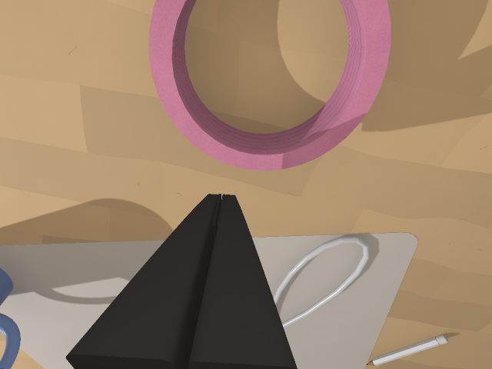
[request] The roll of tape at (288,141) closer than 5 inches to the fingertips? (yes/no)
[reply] yes
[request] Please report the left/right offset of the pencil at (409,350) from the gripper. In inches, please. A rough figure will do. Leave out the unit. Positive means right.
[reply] +7
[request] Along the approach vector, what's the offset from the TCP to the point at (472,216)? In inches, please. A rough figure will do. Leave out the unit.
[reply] 2
